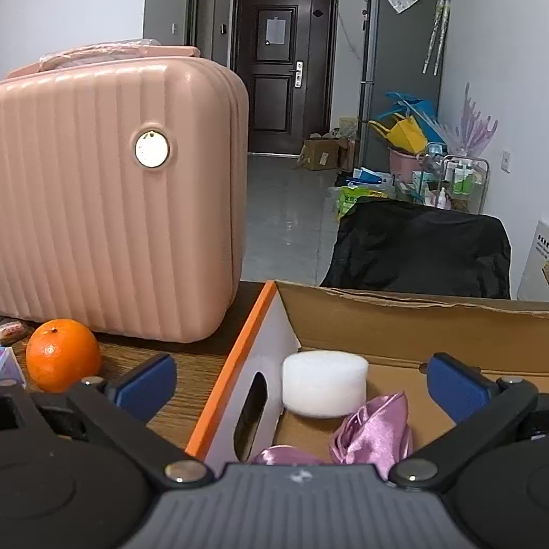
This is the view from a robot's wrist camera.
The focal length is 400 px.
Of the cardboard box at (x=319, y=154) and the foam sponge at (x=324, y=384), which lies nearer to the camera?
the foam sponge
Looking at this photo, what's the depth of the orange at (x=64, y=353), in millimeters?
approximately 247 millimeters
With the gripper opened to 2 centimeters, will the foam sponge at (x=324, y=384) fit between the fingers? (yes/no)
no
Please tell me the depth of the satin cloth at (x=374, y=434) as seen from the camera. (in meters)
approximately 0.200 meters
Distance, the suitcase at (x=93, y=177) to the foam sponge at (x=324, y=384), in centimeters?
approximately 21.9 centimeters
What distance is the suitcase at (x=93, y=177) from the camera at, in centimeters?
approximately 25.2 centimeters
